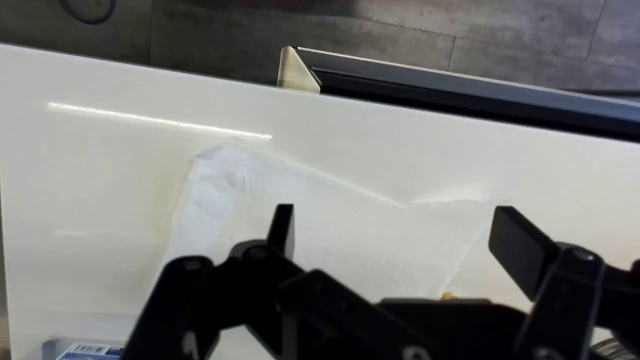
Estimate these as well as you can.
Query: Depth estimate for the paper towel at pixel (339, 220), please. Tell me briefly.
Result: It's about 14.4 inches away.
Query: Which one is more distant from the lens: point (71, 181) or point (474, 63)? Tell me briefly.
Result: Point (474, 63).
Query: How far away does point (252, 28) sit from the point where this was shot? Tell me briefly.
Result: I'd estimate 51.0 inches.
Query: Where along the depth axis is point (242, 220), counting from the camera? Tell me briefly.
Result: Close to 14.1 inches.
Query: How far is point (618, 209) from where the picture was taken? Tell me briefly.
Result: Somewhere near 15.3 inches.
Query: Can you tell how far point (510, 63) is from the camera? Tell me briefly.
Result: The camera is 54.6 inches from point (510, 63).
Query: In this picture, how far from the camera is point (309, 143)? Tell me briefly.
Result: It's 13.6 inches away.
